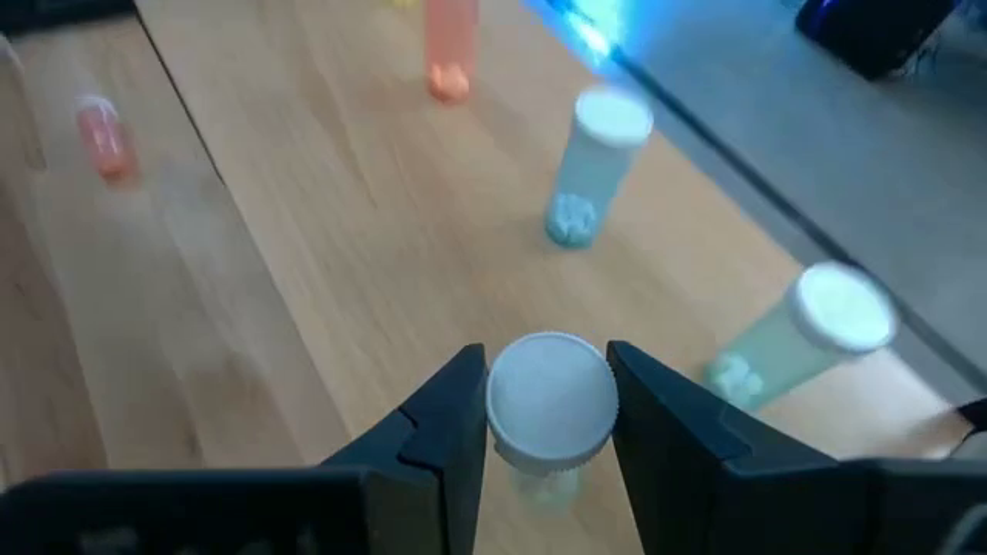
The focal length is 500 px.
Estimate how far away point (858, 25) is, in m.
2.131
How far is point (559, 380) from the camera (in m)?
0.095
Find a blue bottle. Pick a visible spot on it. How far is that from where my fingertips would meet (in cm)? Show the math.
Where the fingertips would meet: at (552, 362), depth ≈ 10.9 cm
Blue bottle: at (594, 162), depth ≈ 16.8 cm
Ahead = object depth - fingertip depth = 16.8 - 10.9 = 5.9 cm
Right of the fingertips ≈ 2.0 cm
Down from the fingertips ≈ -5.7 cm
Distance = √(ahead² + right² + down²) = √(5.9² + 2.0² + (-5.7)²) = 8.4 cm
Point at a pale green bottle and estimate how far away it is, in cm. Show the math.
Position in the image: (551, 406)
Edge pixels: (512, 465), (585, 341)
Apparent size = √((585 - 512)² + (465 - 341)²) = 144 px
Real size ≈ 2.7 cm
Distance from the camera = focal length · real size / apparent size = 500 · 2.7 / 144 = 9.4 cm
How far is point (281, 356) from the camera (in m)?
0.318
